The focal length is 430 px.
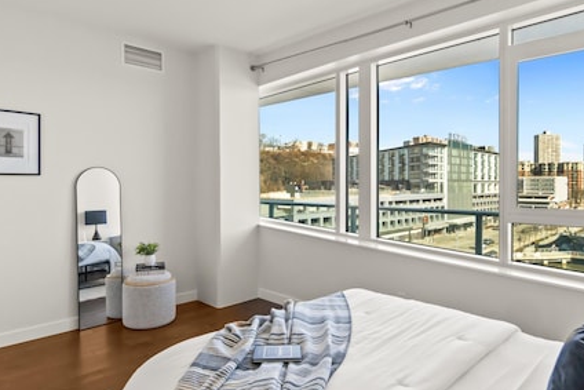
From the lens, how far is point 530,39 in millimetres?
2709

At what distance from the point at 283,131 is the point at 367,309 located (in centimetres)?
272

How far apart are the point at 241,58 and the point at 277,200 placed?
5.01ft

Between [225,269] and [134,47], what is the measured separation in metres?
2.27

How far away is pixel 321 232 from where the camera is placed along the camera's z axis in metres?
4.21

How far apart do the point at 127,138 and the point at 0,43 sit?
1.17 m

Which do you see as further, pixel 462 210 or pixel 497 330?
pixel 462 210

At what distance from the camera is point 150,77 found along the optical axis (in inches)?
162

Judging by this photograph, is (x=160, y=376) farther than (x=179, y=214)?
No

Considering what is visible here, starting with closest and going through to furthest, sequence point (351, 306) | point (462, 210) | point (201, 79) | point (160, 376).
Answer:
point (160, 376) → point (351, 306) → point (462, 210) → point (201, 79)

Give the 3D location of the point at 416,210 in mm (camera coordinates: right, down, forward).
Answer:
(1041, 125, 3535)

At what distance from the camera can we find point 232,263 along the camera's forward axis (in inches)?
170

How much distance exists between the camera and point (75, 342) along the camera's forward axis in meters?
3.41

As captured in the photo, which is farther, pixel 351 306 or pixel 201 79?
pixel 201 79

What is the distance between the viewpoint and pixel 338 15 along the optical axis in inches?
133

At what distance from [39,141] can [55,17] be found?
102 centimetres

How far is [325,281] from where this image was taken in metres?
3.88

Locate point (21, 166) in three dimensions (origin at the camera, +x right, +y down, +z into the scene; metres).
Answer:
(-2.12, -0.23, 3.40)

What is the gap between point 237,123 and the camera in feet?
14.2

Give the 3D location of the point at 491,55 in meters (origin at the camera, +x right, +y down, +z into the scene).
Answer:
(1.41, -0.99, 2.98)

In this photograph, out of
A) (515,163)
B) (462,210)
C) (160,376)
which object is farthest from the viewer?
(462,210)

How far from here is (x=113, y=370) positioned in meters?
2.91

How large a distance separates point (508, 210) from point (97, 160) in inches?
131
